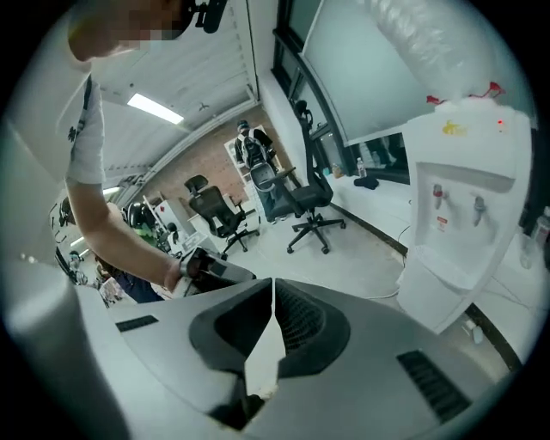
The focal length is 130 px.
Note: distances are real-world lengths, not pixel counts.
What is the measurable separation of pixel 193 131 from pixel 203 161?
0.80 m

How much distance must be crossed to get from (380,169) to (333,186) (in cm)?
53.1

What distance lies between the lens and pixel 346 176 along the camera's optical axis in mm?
1409

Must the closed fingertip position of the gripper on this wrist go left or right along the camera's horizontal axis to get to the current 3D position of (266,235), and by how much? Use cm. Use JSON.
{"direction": "left", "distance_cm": 10.8}

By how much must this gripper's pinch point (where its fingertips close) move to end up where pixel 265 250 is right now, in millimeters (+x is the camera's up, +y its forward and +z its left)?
(-317, 1480, 111)

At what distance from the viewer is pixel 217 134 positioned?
8.968 ft

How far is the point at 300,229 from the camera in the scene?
161.2 centimetres

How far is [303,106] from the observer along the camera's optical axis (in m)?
0.79

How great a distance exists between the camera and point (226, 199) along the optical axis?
3.11 m

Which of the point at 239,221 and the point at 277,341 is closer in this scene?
the point at 277,341

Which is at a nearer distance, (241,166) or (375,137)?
(375,137)

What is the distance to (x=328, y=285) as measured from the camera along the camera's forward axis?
81.7cm

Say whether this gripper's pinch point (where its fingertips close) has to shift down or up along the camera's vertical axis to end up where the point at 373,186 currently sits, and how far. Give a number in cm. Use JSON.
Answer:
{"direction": "up", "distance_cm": 32.6}

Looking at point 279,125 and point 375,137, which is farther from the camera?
point 279,125

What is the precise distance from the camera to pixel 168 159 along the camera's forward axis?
267.9 centimetres

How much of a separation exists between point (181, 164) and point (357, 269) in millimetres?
4224

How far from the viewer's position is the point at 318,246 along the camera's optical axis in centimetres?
121.1

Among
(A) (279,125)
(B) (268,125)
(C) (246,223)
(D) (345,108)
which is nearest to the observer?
(D) (345,108)

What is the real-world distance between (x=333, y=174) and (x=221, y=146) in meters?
2.72

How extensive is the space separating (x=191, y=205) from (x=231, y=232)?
0.65 metres

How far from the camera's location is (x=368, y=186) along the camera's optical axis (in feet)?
3.04

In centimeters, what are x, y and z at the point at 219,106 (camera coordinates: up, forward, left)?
(258.8, 223.6, 124.0)

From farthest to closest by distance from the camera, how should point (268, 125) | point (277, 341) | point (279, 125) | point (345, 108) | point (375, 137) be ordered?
1. point (268, 125)
2. point (279, 125)
3. point (345, 108)
4. point (375, 137)
5. point (277, 341)

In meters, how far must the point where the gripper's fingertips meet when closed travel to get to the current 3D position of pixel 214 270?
0.15

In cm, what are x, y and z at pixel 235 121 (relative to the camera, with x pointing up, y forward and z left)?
(241.2, 264.1, 93.9)

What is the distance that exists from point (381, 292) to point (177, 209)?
4.21 metres

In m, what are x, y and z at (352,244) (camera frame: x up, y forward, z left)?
(-0.204, 1.009, -0.671)
